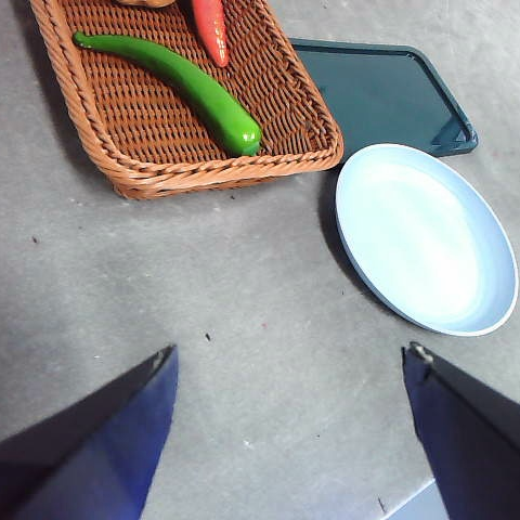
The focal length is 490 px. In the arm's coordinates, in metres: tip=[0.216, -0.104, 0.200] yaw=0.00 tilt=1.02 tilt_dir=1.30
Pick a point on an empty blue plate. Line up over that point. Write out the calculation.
Empty blue plate: at (426, 241)
Spot straight below the gripper: (155, 499)
Gap right in the image ≈ 0.217 m
Gap up in the image ≈ 0.234 m
Image right, in the arm's axes = (cos(yaw), sin(yaw)) = (cos(0.00), sin(0.00)) = (1.000, 0.000)
Image up, in the arm's axes = (-sin(yaw), cos(yaw)) = (0.000, 1.000)
Move = gap right × image right + gap up × image up = 0.217 × (1.000, 0.000) + 0.234 × (0.000, 1.000) = (0.217, 0.234) m
Target = tip + move = (0.216, -0.104) + (0.217, 0.234) = (0.433, 0.130) m
Distance to move = √(0.217² + 0.234²) = 0.319 m
Lined up before the move (within 0.02 m)? 0.319 ≥ 0.02, so no
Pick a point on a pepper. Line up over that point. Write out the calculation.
Pepper: at (179, 78)
Spot straight below the gripper: (155, 499)
Gap right in the image ≈ -0.035 m (measured in the arm's xy plane; from this camera angle, the point appears right of the landing spot)
Gap up in the image ≈ 0.285 m
Image right, in the arm's axes = (cos(yaw), sin(yaw)) = (cos(0.00), sin(0.00)) = (1.000, 0.000)
Image up, in the arm's axes = (-sin(yaw), cos(yaw)) = (0.000, 1.000)
Move = gap right × image right + gap up × image up = -0.035 × (1.000, 0.000) + 0.285 × (0.000, 1.000) = (-0.035, 0.285) m
Target = tip + move = (0.216, -0.104) + (-0.035, 0.285) = (0.181, 0.181) m
Distance to move = √((-0.035)² + 0.285²) = 0.287 m
Lined up before the move (within 0.02 m)? 0.287 ≥ 0.02, so no
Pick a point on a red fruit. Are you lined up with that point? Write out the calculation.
Red fruit: at (211, 27)
Spot straight below the gripper: (155, 499)
Gap right in the image ≈ -0.017 m (measured in the arm's xy plane; from this camera angle, the point appears right of the landing spot)
Gap up in the image ≈ 0.363 m
Image right, in the arm's axes = (cos(yaw), sin(yaw)) = (cos(0.00), sin(0.00)) = (1.000, 0.000)
Image up, in the arm's axes = (-sin(yaw), cos(yaw)) = (0.000, 1.000)
Move = gap right × image right + gap up × image up = -0.017 × (1.000, 0.000) + 0.363 × (0.000, 1.000) = (-0.017, 0.363) m
Target = tip + move = (0.216, -0.104) + (-0.017, 0.363) = (0.199, 0.259) m
Distance to move = √((-0.017)² + 0.363²) = 0.363 m
Lined up (within 0.02 m)? 0.363 ≥ 0.02, so no
